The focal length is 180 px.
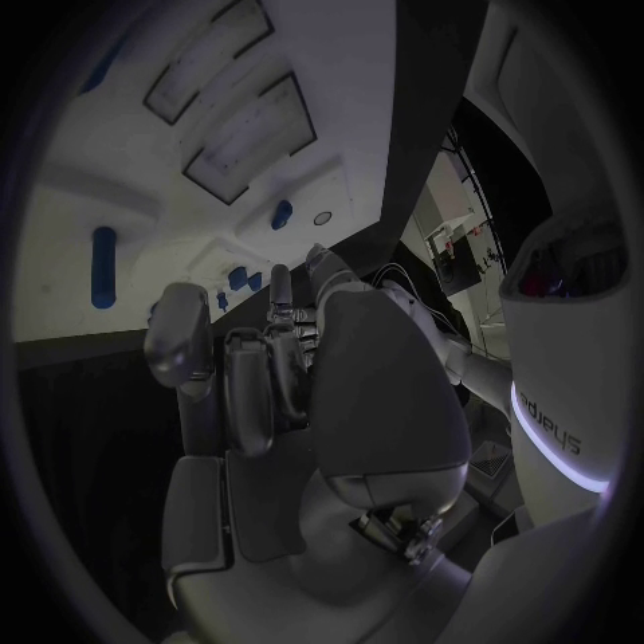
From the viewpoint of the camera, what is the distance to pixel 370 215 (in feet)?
0.79

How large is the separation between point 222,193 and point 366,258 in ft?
1.38

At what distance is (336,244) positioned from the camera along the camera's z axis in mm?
296

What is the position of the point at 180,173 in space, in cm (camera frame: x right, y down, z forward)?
(-8.4, -7.2, 7.7)

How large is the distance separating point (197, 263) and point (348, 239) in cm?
23.1

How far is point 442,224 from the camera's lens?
1.13 metres

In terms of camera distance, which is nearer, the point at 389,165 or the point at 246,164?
the point at 246,164

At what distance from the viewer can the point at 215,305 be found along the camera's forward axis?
286mm

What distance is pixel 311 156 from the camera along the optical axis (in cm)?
11.2

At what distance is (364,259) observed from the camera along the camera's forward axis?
45.4cm

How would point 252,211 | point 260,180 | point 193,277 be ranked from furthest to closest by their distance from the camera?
point 193,277, point 252,211, point 260,180

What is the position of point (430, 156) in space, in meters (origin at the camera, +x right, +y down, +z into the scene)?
(0.130, -0.153, 0.151)

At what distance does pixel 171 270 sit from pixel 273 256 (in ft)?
0.41

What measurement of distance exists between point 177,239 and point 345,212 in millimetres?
177

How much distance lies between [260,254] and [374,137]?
0.519 ft

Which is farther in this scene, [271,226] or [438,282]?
[438,282]

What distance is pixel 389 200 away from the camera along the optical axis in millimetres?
221

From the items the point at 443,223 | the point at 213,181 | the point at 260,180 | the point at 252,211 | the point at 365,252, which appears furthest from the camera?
the point at 443,223

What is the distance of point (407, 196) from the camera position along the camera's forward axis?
0.23 m

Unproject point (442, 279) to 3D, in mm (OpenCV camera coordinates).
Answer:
(1130, -303, 1395)

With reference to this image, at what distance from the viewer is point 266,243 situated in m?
0.19

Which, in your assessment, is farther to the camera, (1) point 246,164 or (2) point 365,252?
(2) point 365,252

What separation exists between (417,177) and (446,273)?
1.57m
